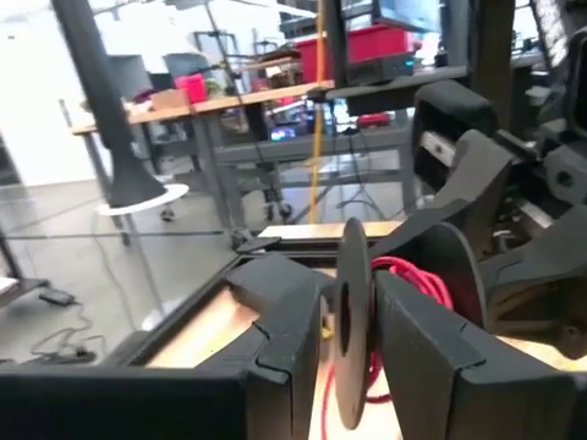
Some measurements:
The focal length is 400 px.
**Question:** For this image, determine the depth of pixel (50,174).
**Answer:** 5207 mm, roughly.

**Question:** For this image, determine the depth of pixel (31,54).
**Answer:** 4818 mm, roughly.

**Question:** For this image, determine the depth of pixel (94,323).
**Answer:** 2133 mm, roughly.

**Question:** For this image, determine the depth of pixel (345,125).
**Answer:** 1047 mm, roughly.

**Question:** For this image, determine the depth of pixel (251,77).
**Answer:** 2490 mm, roughly.

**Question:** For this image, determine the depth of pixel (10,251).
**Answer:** 2555 mm, roughly.

